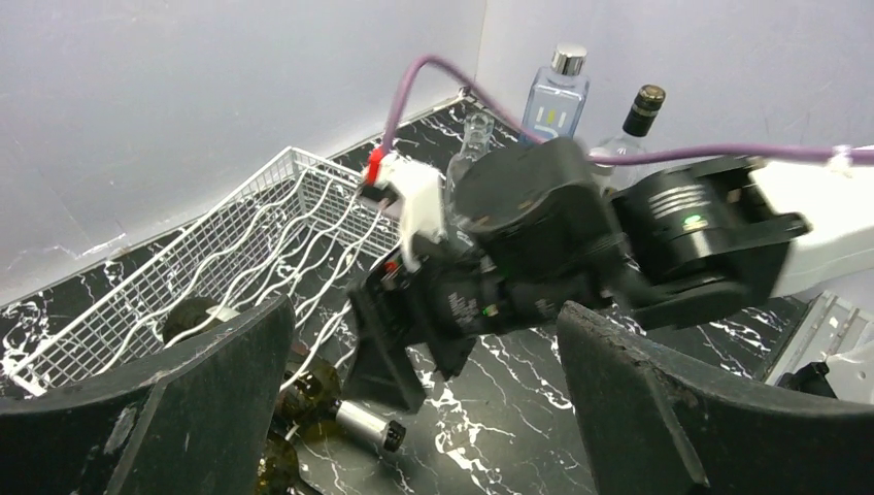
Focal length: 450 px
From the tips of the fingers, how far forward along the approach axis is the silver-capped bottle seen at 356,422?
7.4 centimetres.
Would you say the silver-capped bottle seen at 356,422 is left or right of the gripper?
Left.
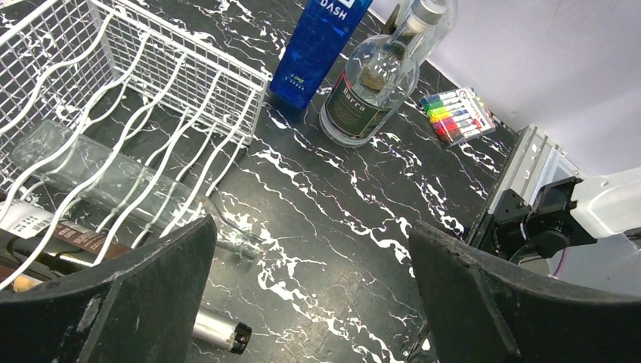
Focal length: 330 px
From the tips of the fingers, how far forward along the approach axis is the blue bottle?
29.7 centimetres.
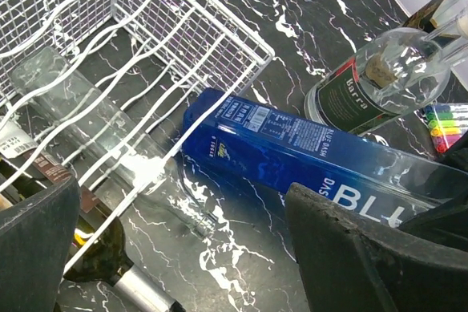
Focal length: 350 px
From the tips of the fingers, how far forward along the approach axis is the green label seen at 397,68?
20.0 centimetres.
